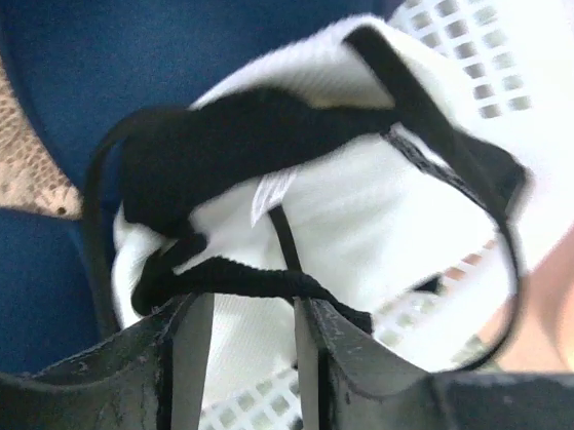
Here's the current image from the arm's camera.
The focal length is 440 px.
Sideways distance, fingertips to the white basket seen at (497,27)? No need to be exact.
right by 10 centimetres

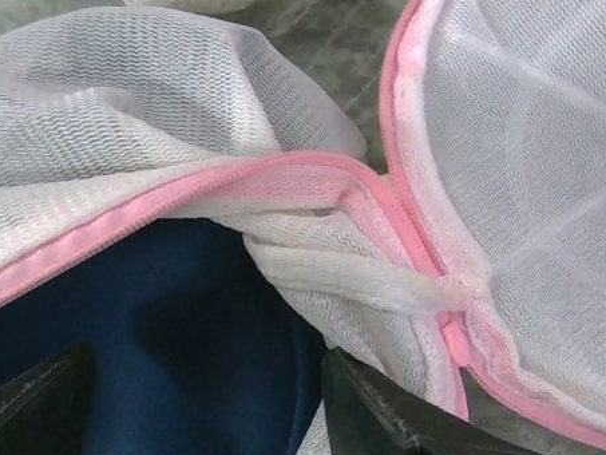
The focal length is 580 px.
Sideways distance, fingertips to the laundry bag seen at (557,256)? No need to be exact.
right by 10 centimetres

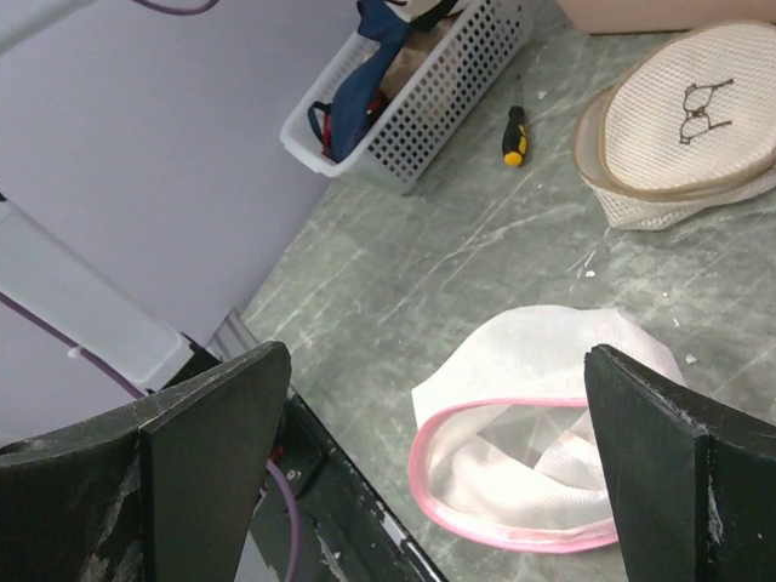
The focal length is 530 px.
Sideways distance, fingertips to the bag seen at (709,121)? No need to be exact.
right by 20 centimetres

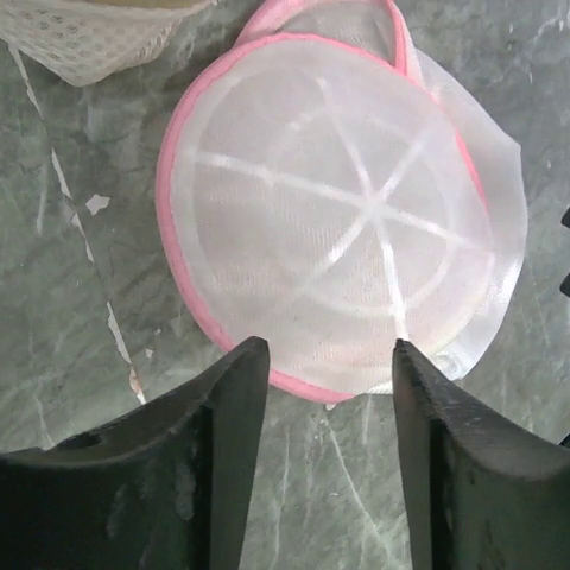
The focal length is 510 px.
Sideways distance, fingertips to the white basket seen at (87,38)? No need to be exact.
left by 8 centimetres

